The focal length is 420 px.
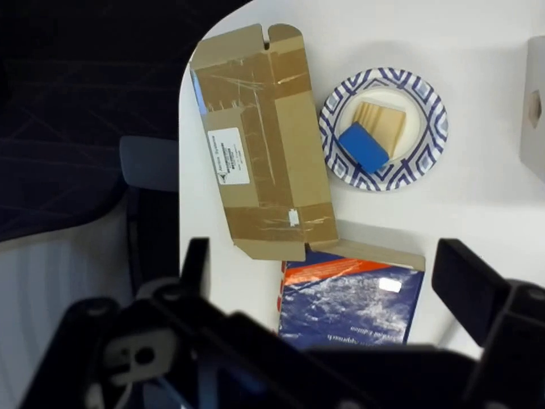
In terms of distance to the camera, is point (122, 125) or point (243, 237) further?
point (122, 125)

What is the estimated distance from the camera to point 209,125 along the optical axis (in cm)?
54.5

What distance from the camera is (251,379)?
0.264 ft

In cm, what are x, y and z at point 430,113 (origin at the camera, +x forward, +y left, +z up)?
(50.9, -18.6, 10.8)

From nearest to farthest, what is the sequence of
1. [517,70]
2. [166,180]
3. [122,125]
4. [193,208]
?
[517,70] → [193,208] → [166,180] → [122,125]

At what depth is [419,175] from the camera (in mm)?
528

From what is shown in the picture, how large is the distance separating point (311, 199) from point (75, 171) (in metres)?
1.286

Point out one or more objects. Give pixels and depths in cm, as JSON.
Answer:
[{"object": "cardboard box", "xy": [268, 147], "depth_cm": 52.1}, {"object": "blue block", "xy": [364, 147], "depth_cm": 52.9}, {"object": "patterned dish", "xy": [435, 122], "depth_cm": 50.5}, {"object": "chair", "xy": [6, 296], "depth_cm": 61.9}]

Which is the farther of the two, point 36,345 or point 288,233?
point 36,345

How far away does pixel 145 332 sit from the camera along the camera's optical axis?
0.359ft

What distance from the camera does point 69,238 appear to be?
2.403 ft

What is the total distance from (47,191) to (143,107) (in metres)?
0.584

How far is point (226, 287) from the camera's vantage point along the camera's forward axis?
690 millimetres

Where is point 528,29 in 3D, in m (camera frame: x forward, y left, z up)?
(0.477, -0.278, 0.191)

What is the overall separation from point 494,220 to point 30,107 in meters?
1.545

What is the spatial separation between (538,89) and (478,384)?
47.2 centimetres

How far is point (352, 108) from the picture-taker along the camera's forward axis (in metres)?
0.545

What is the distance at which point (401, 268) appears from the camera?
22.15 inches
